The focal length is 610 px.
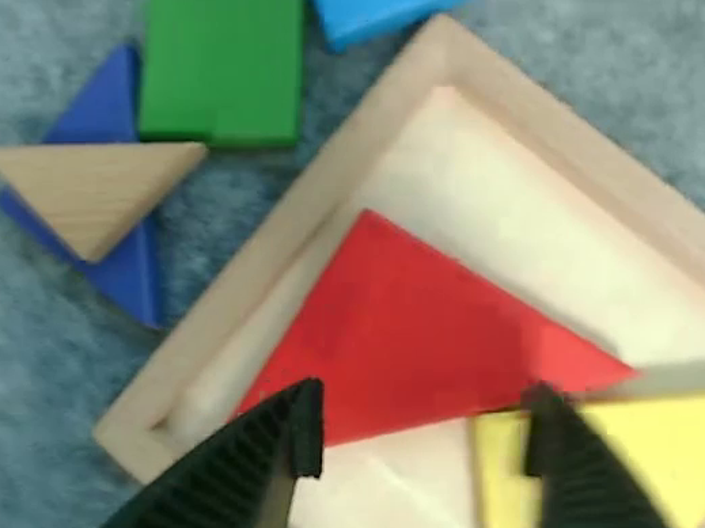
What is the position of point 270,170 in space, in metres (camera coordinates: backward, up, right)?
(-0.147, 0.022, -0.019)

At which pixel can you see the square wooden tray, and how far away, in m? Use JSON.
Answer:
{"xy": [550, 135], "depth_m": 0.133}

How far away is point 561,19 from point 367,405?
9.8 cm

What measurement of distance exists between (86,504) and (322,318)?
72mm

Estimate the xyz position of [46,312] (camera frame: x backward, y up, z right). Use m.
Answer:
(-0.148, -0.012, -0.073)

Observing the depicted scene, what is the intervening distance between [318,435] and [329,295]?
33 mm

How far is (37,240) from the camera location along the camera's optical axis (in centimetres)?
14.0

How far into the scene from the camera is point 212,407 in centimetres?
14.1

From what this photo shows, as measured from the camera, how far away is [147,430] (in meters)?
0.134

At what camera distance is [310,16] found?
0.487 ft

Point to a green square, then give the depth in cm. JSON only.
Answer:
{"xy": [222, 64], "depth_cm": 14.0}

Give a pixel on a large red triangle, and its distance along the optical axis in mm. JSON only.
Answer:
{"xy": [421, 330], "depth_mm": 131}

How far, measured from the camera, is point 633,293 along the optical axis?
13.5cm

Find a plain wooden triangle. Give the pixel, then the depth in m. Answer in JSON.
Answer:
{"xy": [90, 192], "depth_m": 0.131}

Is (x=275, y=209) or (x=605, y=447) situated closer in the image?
(x=605, y=447)

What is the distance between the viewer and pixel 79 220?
130 millimetres

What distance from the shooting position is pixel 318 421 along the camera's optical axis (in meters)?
0.113

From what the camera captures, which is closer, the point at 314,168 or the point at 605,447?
the point at 605,447

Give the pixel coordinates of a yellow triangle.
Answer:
[645,466]

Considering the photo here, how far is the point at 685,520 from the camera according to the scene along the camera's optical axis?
122 mm

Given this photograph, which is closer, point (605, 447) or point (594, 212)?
point (605, 447)

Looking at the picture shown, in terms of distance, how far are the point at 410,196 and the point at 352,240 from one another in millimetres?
19
